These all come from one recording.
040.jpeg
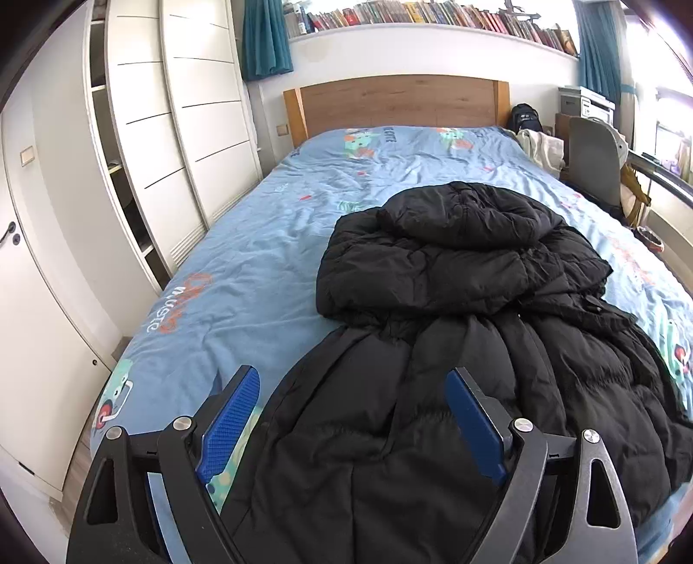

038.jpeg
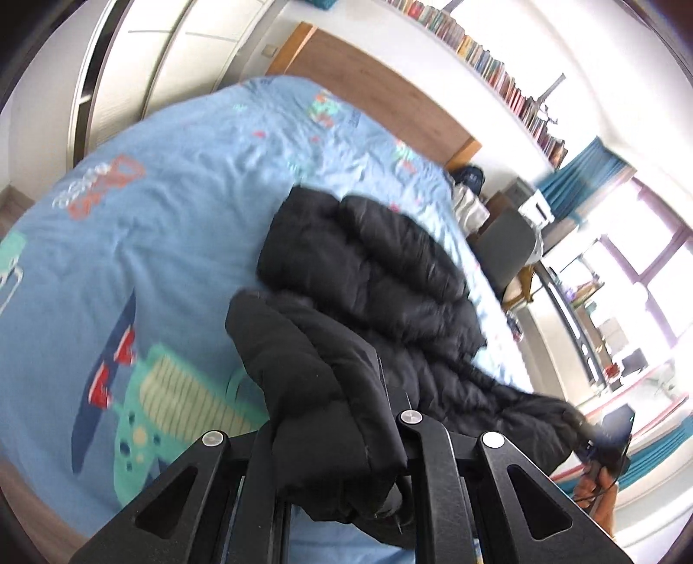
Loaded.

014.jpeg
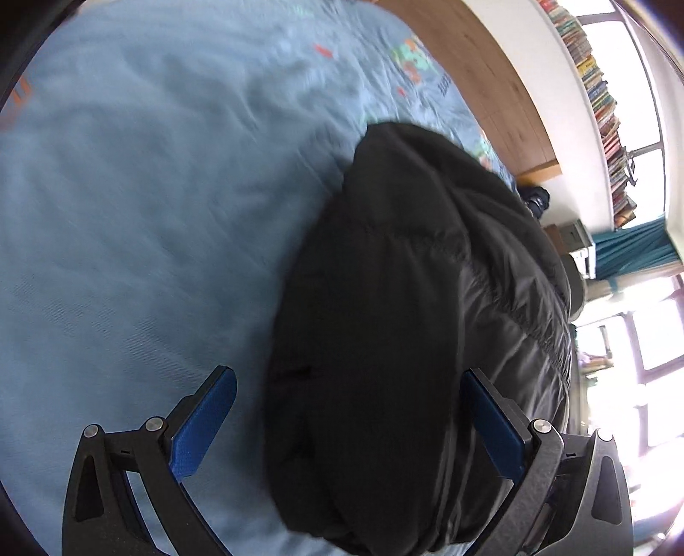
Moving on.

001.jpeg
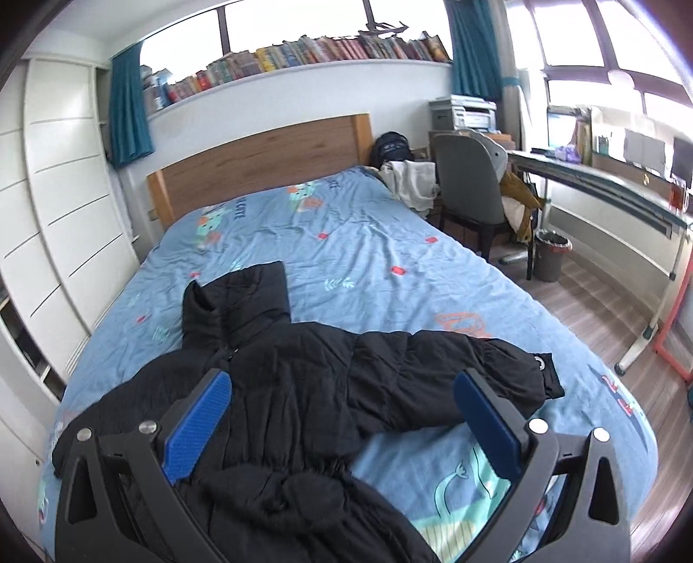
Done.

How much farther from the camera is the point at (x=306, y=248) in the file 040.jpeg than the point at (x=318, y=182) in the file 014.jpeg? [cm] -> 36.8
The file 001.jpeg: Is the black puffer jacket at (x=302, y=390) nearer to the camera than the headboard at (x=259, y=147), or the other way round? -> black puffer jacket
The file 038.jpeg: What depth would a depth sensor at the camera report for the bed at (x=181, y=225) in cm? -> 34.7
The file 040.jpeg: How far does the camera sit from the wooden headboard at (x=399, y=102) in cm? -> 143.7
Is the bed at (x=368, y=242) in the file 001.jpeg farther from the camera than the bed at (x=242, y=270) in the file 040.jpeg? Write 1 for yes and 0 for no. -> 1
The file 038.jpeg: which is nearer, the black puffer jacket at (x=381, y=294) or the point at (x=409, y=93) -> black puffer jacket at (x=381, y=294)
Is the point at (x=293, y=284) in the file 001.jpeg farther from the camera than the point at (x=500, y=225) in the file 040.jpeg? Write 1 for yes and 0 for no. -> 1
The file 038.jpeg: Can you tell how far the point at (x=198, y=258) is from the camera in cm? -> 33.4
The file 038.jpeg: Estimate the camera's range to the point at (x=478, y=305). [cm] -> 84.3
